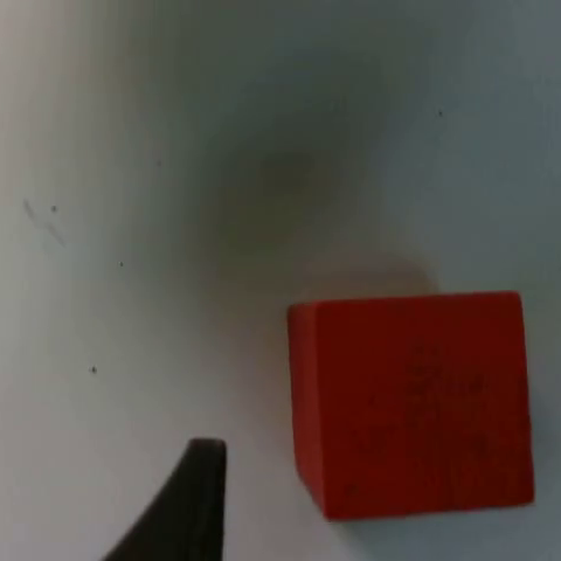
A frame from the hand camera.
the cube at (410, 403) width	6 cm
